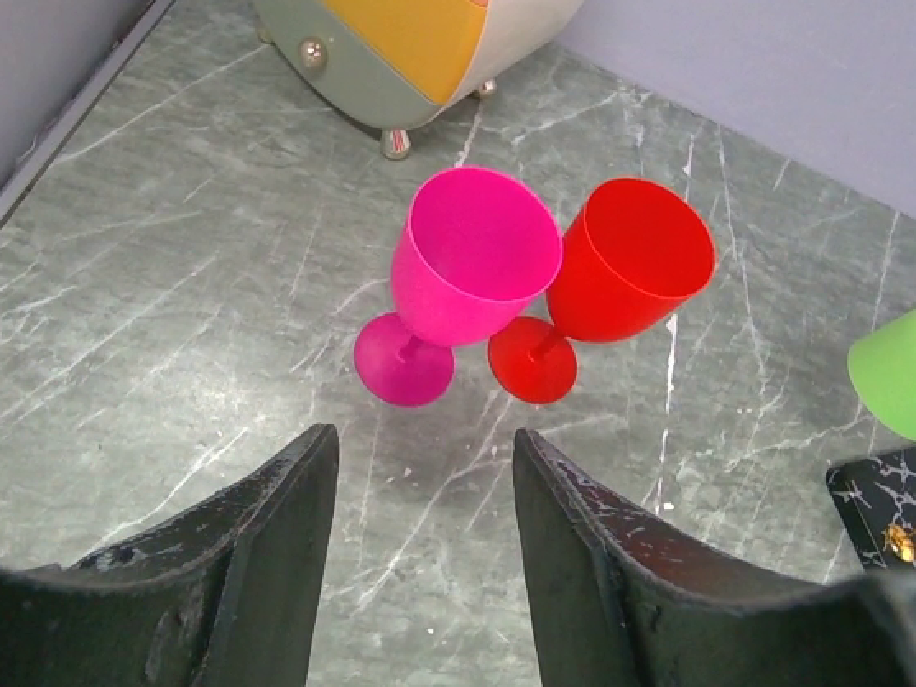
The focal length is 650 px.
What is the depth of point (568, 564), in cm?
9.9
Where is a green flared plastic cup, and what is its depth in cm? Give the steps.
Position in the image: (902, 365)
Edges: (902, 316), (902, 436)
Size in pixels = 436 − 316 = 120 px
True size ≈ 7.9 cm
Distance = focal length × true size ÷ size in pixels = 650 × 7.9 ÷ 120 = 42.8 cm
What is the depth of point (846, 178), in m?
0.722
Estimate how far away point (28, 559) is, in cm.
35.6
